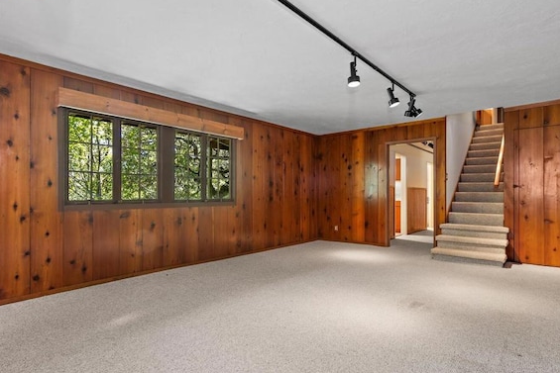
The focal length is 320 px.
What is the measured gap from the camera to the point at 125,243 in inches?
149

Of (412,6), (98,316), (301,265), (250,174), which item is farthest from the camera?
(250,174)

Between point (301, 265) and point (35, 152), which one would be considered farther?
point (301, 265)

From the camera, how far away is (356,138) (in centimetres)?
648

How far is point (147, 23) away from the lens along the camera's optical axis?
2350mm

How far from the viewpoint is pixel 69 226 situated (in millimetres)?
3333

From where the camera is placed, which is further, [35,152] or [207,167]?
[207,167]

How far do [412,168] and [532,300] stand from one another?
234 inches

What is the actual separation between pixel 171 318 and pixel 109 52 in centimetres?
239

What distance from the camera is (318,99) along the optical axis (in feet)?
14.3

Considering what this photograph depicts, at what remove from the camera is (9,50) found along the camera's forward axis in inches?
112

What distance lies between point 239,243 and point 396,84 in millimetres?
3302

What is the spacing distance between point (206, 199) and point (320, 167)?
9.88 ft

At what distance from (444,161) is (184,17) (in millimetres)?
4798

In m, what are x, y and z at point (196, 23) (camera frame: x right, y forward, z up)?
(-0.62, 2.35, 1.22)

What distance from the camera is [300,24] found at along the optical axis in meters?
2.37

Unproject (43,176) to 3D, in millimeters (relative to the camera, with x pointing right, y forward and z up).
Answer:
(-2362, 3166, 100)

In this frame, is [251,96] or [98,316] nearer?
[98,316]

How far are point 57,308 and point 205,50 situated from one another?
2.64m

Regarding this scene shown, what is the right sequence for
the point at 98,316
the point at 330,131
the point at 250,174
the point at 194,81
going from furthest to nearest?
1. the point at 330,131
2. the point at 250,174
3. the point at 194,81
4. the point at 98,316

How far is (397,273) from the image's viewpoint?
408 cm

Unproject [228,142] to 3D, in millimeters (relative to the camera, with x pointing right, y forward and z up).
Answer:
(-831, 5137, 706)

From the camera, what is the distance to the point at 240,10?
2.17 m
